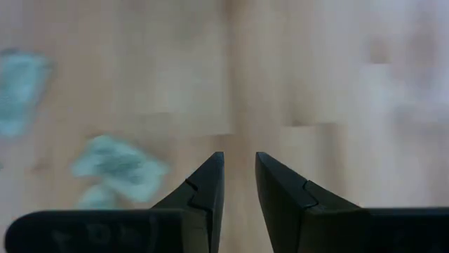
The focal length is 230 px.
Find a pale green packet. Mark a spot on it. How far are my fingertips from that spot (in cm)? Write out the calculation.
Where the fingertips would meet: at (245, 164), depth ≈ 10.9 cm
Pale green packet: at (131, 171), depth ≈ 16.0 cm
Forward = object depth − fingertip depth = 16.0 − 10.9 = 5.1 cm
Right of the fingertips ≈ -7.5 cm
Down from the fingertips ≈ 1.4 cm
Total distance = √(forward² + right² + down²) = √(5.1² + (-7.5)² + 1.4²) = 9.2 cm
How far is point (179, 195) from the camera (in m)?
0.065
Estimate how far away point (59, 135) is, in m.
0.159
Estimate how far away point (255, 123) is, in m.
0.175
